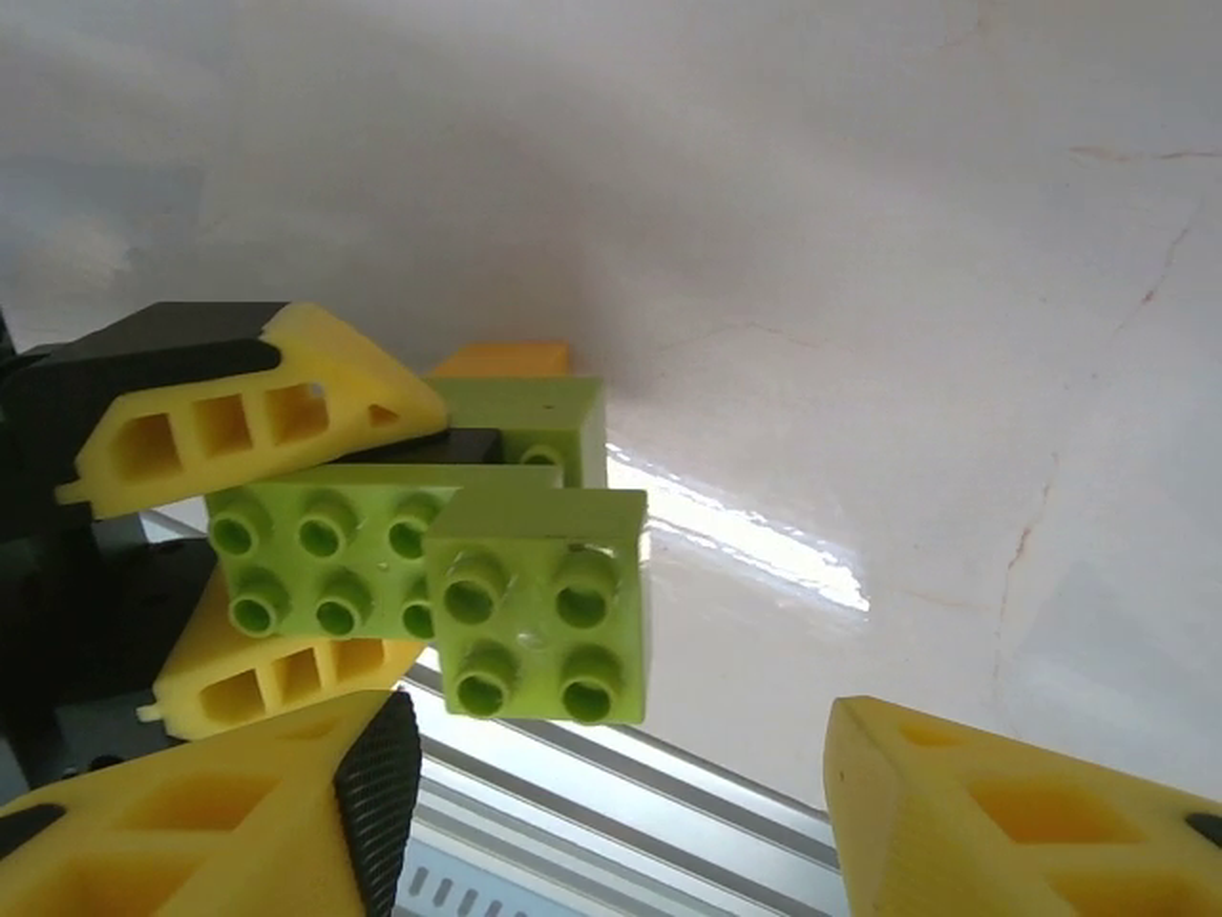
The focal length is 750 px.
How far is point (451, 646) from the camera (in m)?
0.114
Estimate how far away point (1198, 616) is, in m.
0.222
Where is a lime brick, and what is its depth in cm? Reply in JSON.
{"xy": [548, 421], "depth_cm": 15.3}
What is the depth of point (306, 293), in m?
0.231
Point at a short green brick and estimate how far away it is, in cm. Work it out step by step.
Position in the image: (537, 577)
Endpoints: (537, 490), (537, 717)
Apparent span = 717 - 490 = 227 px
Physical span ≈ 3.5 cm
Depth = focal length · physical span / apparent span = 750 · 3.5 / 227 = 11.6 cm
